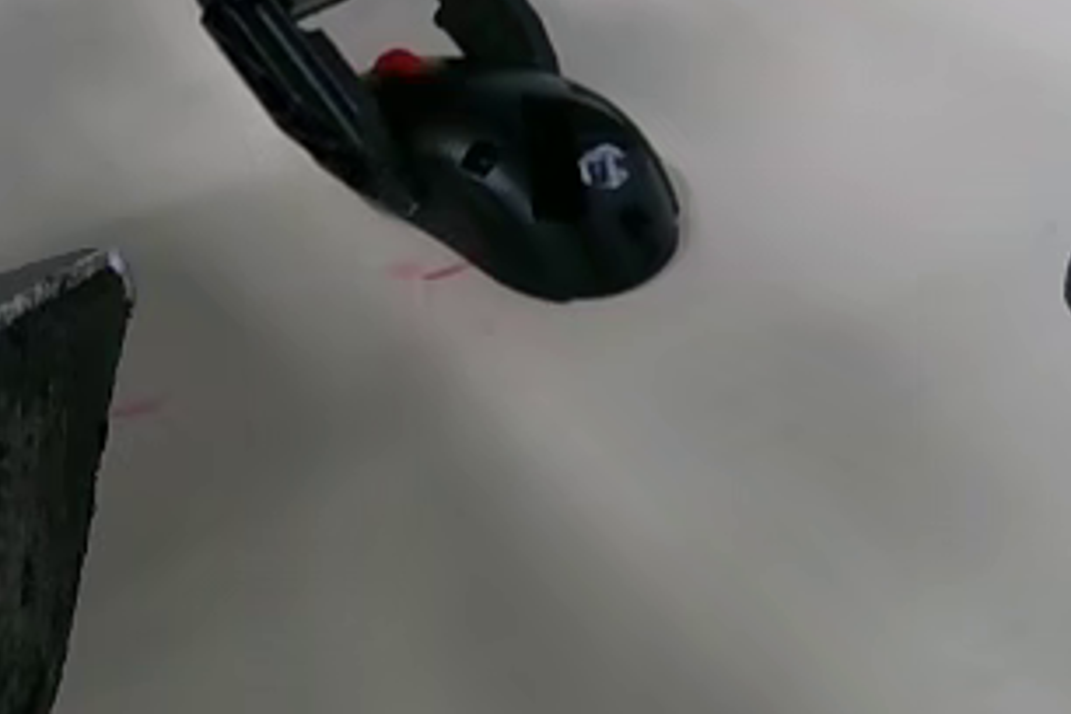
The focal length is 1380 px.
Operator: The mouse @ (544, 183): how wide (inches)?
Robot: 2.7 inches
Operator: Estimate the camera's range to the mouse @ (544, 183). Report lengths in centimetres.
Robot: 34.3 centimetres
